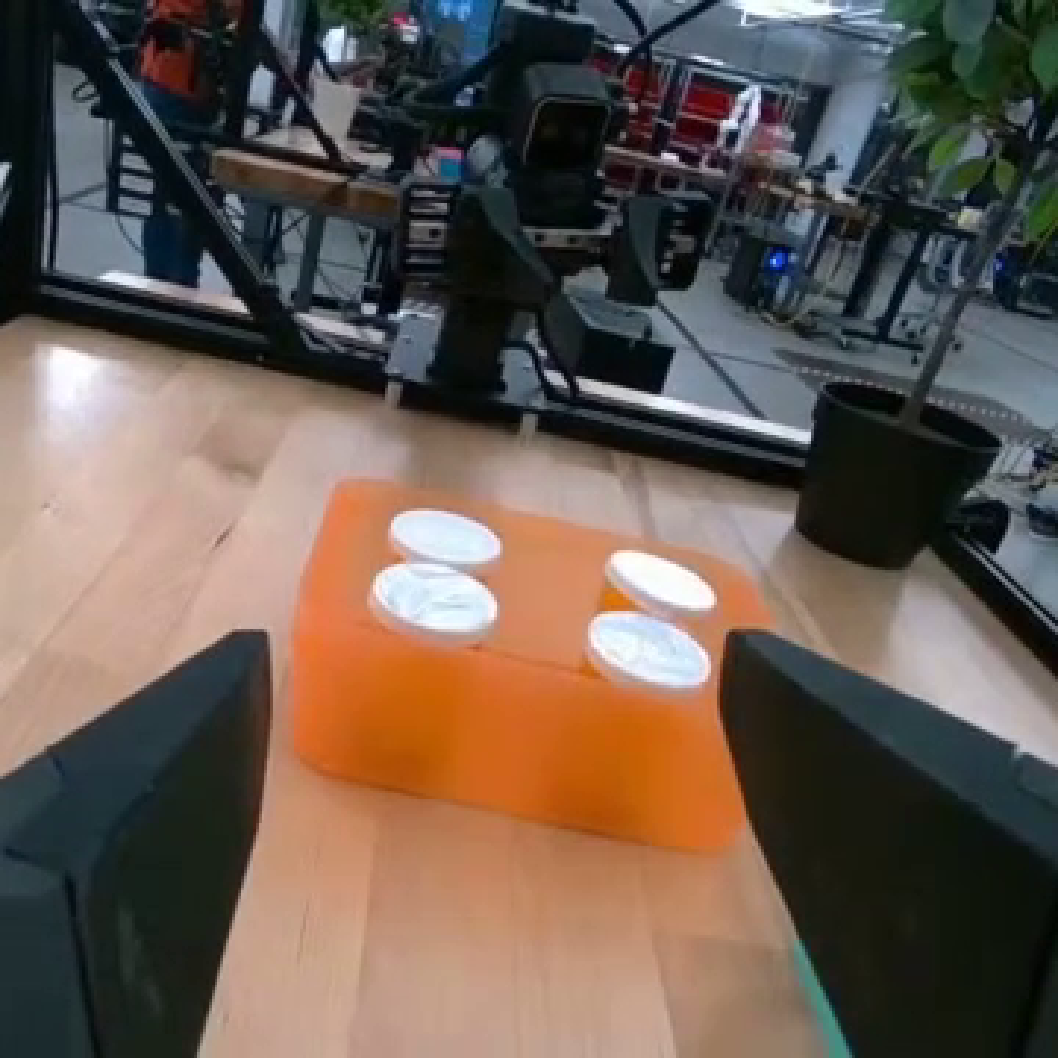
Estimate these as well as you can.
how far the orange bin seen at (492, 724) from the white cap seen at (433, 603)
~4.6 centimetres
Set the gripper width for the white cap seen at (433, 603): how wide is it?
~4.4 centimetres
